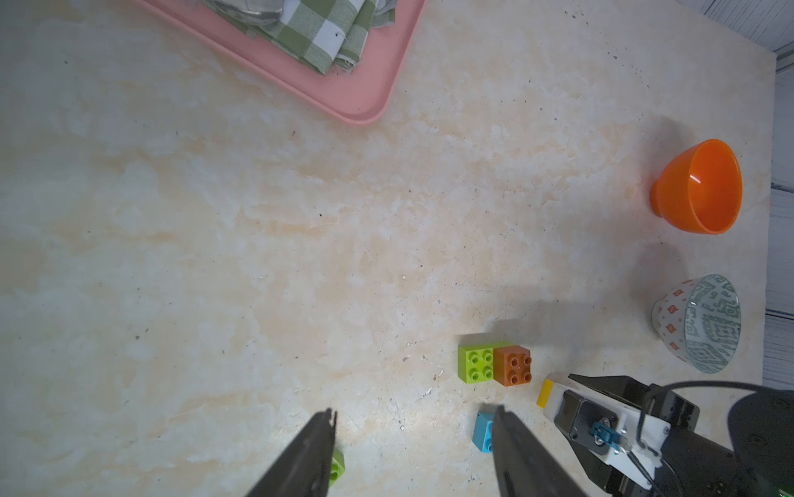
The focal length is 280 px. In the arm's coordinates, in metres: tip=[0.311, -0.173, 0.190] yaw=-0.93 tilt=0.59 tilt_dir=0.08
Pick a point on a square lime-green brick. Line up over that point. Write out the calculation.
Square lime-green brick: pixel (475, 356)
Where the gripper would land: (342, 322)
Offset right in the image ~ 0.129 m
Offset up in the image ~ -0.035 m
Image right, in the arm's axes = (cos(yaw), sin(yaw)) = (cos(-0.93), sin(-0.93)) = (0.598, -0.802)
Image up, in the arm's axes = (-sin(yaw), cos(yaw)) = (0.802, 0.598)
Move = offset right * image right + offset up * image up = 0.129 * (0.598, -0.802) + (-0.035) * (0.802, 0.598) = (0.049, -0.124) m
Target = tip + move = (0.311, -0.173) + (0.049, -0.124) = (0.360, -0.297) m
Distance to move = sqrt(0.049**2 + (-0.124)**2) = 0.133 m
Lined up to begin with (within 0.02 m)? 0.133 >= 0.02, so no
